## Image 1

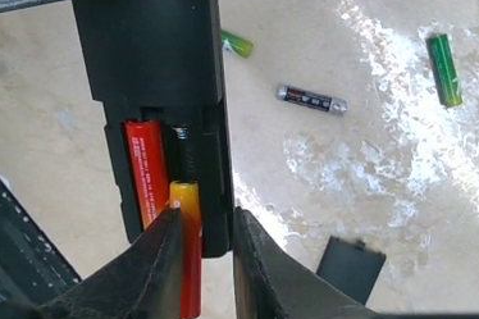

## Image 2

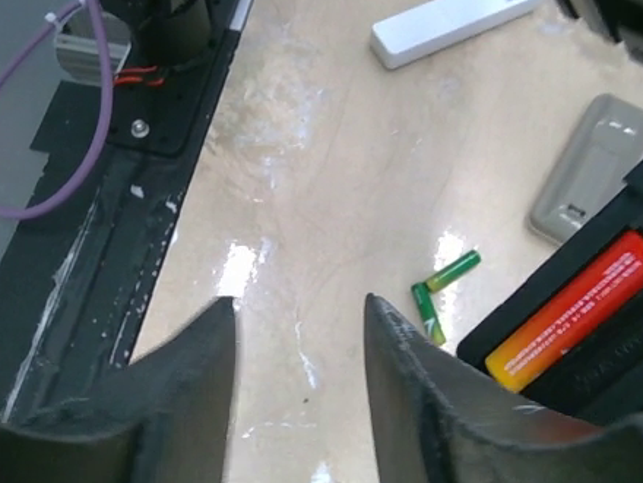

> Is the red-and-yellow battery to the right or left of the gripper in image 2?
right
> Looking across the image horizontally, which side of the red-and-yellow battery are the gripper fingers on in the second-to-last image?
right
